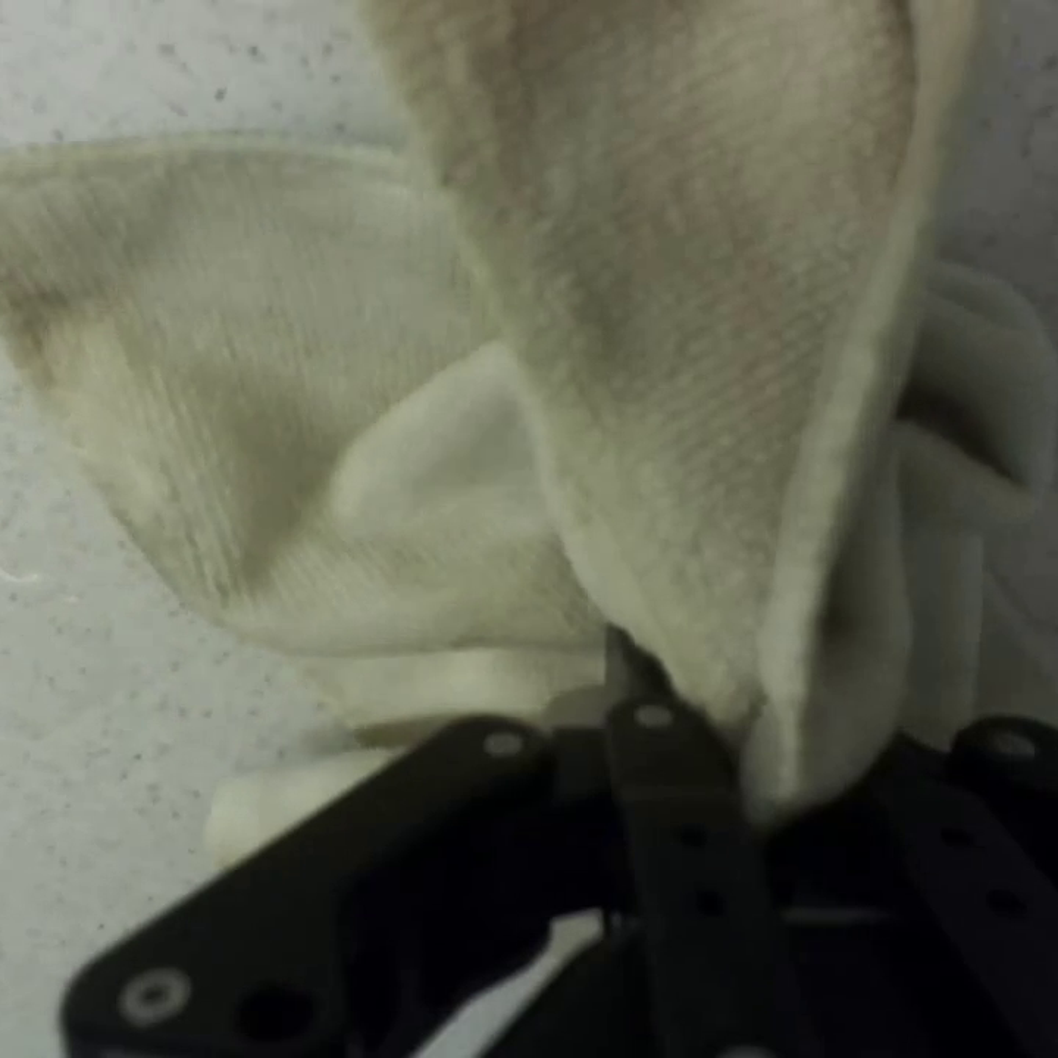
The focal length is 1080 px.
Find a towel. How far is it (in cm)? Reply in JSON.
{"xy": [538, 379], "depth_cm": 14.2}
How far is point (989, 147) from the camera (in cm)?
16.1
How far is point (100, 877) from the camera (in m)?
0.250
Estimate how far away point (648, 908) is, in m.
0.088
